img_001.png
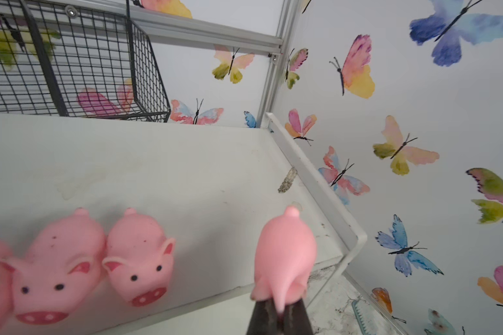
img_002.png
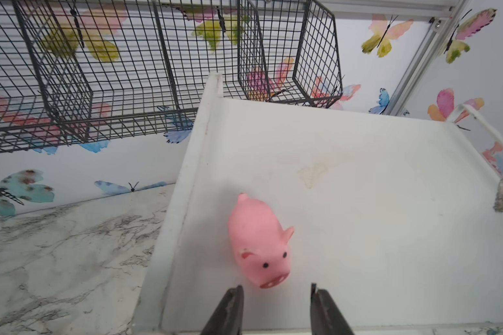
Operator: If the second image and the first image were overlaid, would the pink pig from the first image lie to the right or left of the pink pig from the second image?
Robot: Left.
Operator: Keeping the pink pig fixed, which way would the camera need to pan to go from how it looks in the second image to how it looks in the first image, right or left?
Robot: Right.
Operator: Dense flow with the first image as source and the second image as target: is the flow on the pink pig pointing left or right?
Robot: Right.
